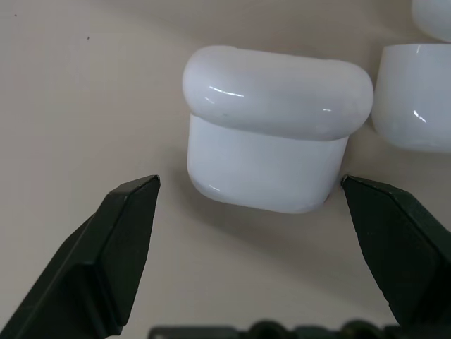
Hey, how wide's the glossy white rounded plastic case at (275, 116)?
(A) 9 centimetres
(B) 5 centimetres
(B)
